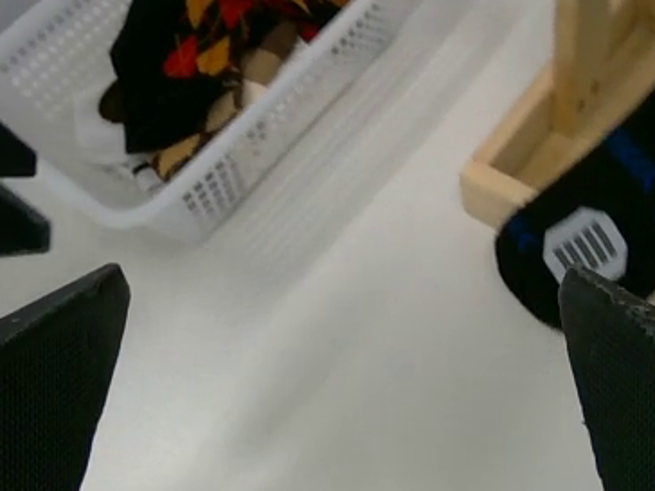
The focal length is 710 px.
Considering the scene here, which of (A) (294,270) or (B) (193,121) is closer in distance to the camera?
(A) (294,270)

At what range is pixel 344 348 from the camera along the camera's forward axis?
485 mm

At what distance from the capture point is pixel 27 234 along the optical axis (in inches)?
10.06

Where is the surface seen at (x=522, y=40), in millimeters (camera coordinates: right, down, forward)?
(167, -175, 584)

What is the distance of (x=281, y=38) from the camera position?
1.967 ft

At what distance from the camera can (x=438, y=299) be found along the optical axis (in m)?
0.48

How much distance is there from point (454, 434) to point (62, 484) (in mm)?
347

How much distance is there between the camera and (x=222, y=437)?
1.559ft

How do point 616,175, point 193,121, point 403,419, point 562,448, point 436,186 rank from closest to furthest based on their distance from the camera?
point 616,175, point 562,448, point 403,419, point 436,186, point 193,121

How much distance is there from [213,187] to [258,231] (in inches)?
2.34

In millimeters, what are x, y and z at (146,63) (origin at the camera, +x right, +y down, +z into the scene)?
(-160, -161, 618)

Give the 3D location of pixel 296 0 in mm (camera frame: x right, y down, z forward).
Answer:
(-27, -210, 591)

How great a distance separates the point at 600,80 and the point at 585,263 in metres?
0.16

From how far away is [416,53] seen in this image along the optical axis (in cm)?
60.5

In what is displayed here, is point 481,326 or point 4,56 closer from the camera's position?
point 481,326

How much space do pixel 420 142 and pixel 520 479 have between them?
261mm

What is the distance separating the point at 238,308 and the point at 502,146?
22.1 cm

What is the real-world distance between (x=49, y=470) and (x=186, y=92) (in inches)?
19.90

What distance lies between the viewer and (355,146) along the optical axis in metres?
0.57

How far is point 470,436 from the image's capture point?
435mm

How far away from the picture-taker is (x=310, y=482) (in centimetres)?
44.6

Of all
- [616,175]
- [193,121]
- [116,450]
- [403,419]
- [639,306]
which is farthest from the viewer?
[193,121]

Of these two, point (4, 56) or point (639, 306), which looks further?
point (4, 56)
